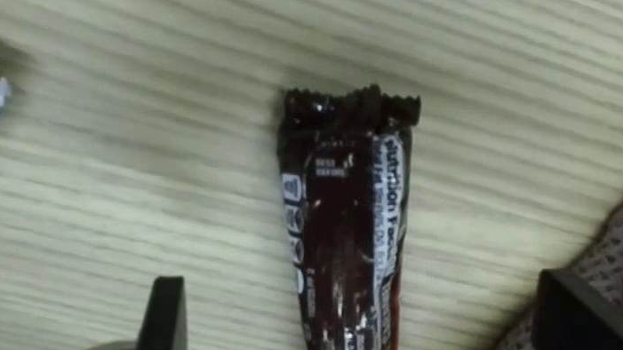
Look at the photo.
- the brown-wrapped bar @ (343, 223) camera depth (centimeters): 16.6
- viewer distance to point (153, 132) (centimeters): 17.7
- point (302, 189) depth from viewpoint (centimeters): 16.5
